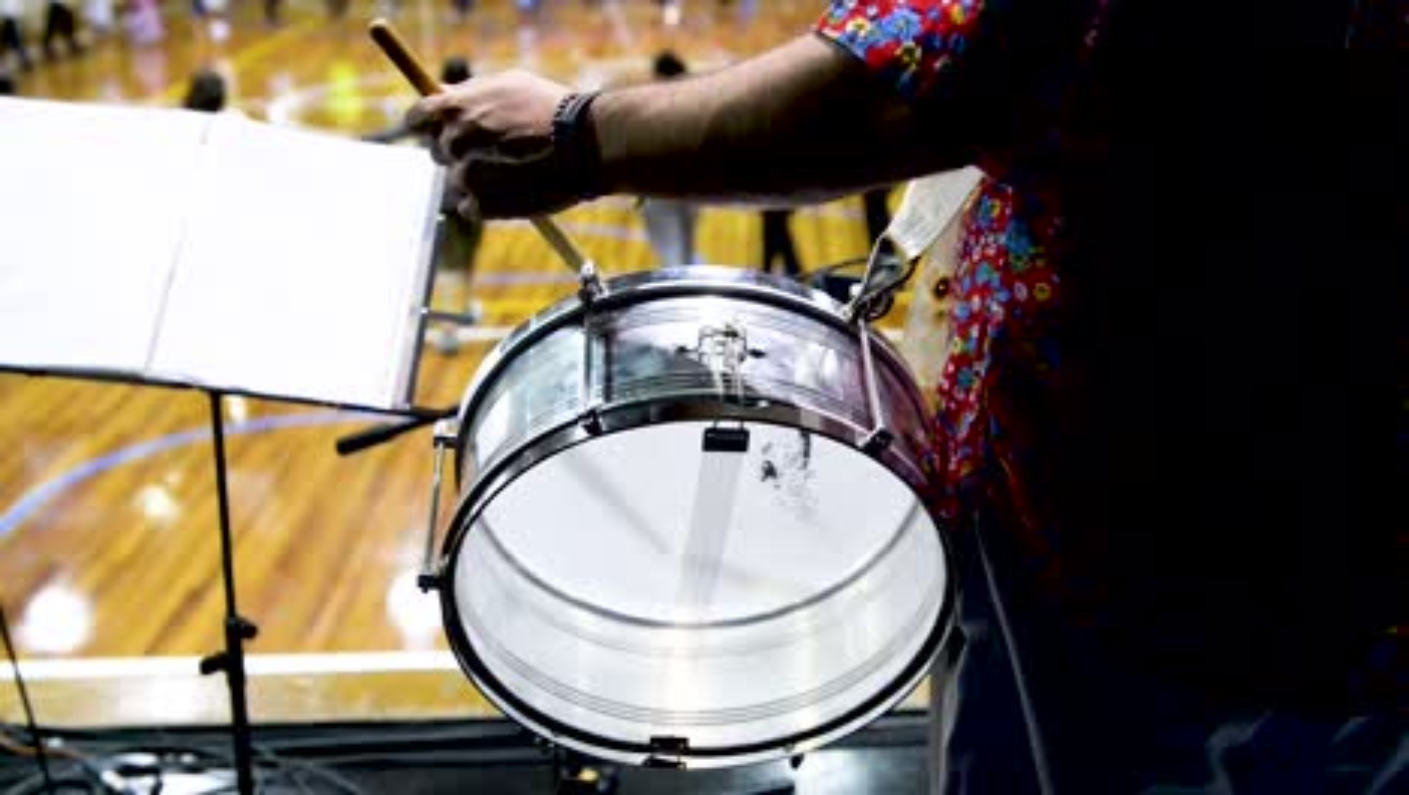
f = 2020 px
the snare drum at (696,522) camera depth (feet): 5
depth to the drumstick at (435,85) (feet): 5
